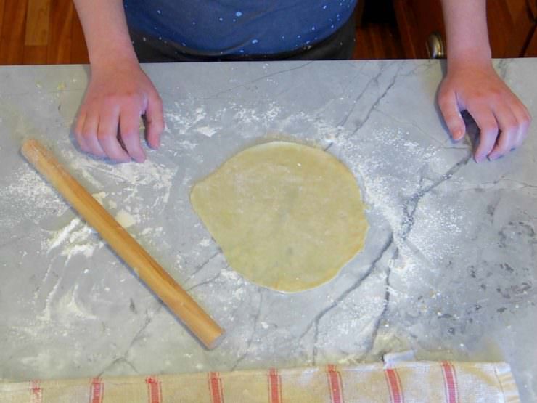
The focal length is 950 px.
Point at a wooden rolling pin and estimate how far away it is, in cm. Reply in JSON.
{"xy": [124, 244], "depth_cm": 144.1}
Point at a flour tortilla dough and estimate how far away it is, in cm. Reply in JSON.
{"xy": [283, 214], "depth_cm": 150.6}
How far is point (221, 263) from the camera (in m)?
1.46
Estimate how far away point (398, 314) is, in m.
1.43
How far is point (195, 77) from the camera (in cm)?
162.7
